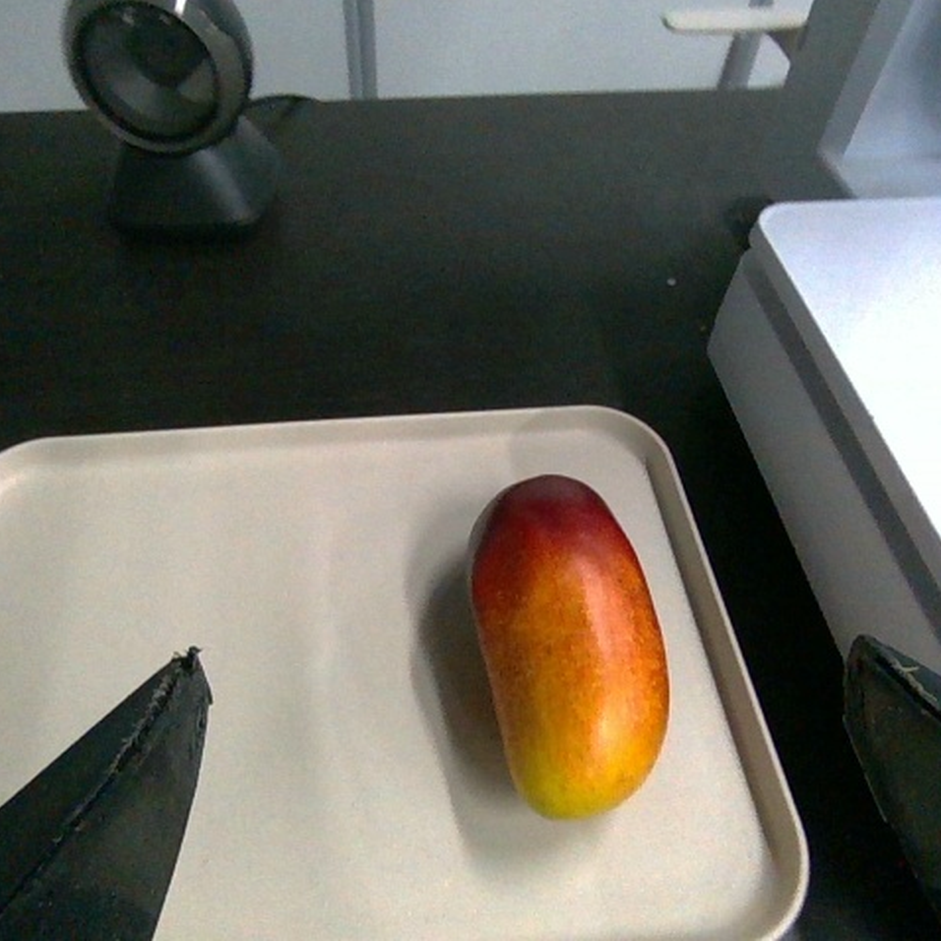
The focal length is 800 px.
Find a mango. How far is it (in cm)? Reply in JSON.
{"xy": [569, 648], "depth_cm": 23.6}
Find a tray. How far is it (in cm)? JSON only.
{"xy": [199, 567], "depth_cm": 32.2}
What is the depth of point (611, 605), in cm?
24.3
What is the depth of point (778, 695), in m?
0.287
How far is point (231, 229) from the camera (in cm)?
46.1
